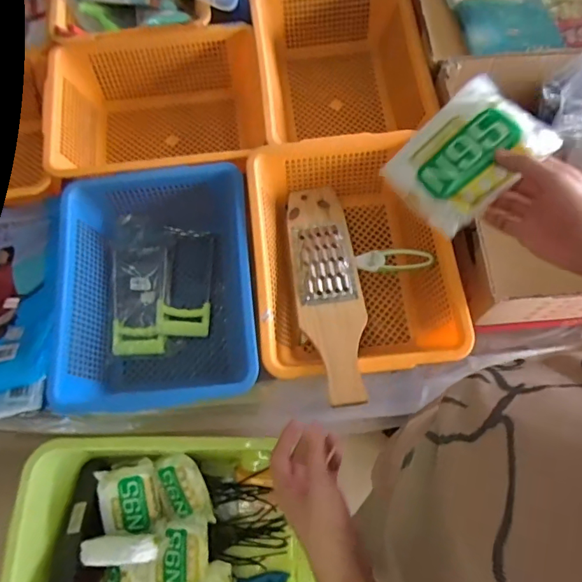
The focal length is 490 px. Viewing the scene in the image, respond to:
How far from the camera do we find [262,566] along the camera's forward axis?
105.1 cm

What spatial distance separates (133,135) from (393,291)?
61.2 centimetres

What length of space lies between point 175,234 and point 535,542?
0.71 meters

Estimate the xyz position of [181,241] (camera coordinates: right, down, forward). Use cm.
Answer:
(-19.0, -8.7, 84.7)

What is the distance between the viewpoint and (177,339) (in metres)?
0.80

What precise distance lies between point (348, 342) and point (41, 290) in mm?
504

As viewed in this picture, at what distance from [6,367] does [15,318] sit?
0.315 ft

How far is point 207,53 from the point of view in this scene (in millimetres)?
907

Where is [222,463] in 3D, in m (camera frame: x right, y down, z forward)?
(-0.153, 0.385, 1.091)

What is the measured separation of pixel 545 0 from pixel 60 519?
1382 millimetres

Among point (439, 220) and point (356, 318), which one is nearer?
point (439, 220)

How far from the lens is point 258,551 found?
1058 mm

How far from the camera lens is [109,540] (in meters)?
0.87

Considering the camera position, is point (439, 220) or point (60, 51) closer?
point (439, 220)

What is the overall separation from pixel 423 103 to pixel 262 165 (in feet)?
0.98

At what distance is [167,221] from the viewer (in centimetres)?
84.4

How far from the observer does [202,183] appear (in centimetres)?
80.2

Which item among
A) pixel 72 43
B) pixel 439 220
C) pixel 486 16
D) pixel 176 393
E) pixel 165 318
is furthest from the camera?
pixel 486 16

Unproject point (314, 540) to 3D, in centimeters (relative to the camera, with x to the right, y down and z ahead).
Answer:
(2.1, 21.5, 42.1)

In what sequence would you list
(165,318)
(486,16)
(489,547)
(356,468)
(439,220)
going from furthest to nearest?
(356,468) > (486,16) > (165,318) > (439,220) > (489,547)

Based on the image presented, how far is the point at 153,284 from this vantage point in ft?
2.70

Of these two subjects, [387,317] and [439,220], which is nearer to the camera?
[439,220]

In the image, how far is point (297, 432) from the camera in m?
0.53
